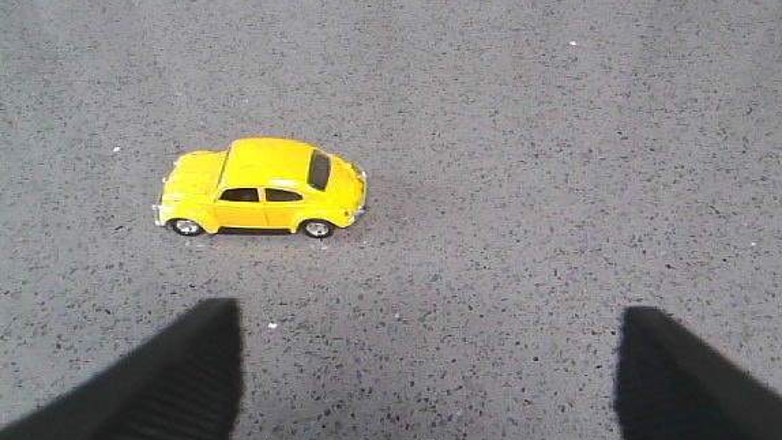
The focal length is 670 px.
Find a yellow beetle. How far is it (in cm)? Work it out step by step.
Location: (267, 183)
Opposite edges: (164, 185), (366, 189)
Span in the image = √((366 − 164)² + (189 − 185)²) = 202 px
Actual span ≈ 10.6 cm
Depth = focal length × actual span ÷ span in the image = 670 × 10.6 ÷ 202 = 35.2 cm
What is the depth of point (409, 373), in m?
0.309
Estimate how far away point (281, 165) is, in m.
0.345
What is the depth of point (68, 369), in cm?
31.1
